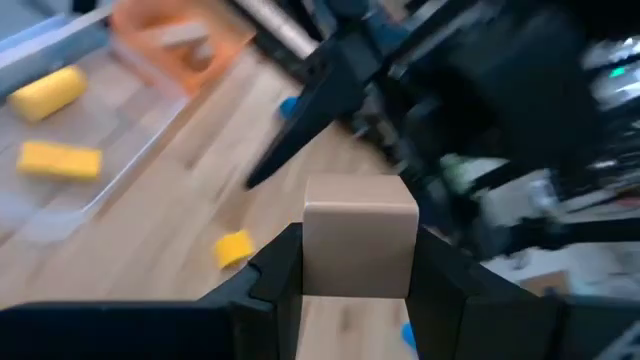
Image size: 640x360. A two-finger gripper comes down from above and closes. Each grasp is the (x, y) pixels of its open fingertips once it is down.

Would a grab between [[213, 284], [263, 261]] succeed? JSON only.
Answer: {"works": false, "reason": "slips"}

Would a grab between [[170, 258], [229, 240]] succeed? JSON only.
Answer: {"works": false, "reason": "finger_hits_object"}

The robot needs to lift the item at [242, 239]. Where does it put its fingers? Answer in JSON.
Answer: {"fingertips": [[226, 280], [231, 223]]}

